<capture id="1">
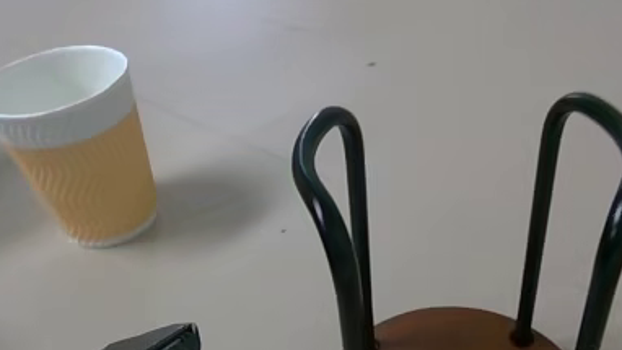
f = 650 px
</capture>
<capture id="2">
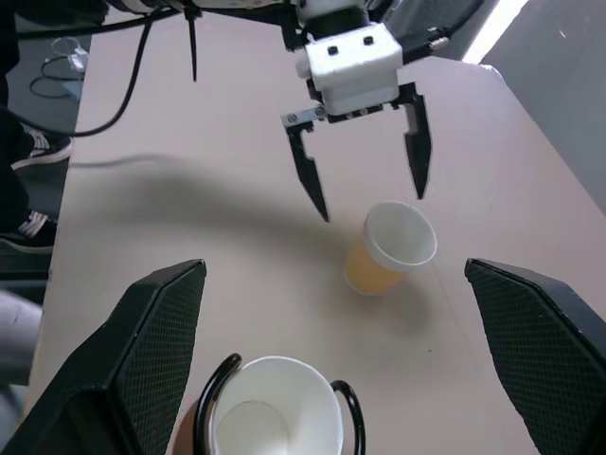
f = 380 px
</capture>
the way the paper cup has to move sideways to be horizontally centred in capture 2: left.
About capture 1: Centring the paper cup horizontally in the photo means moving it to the right.
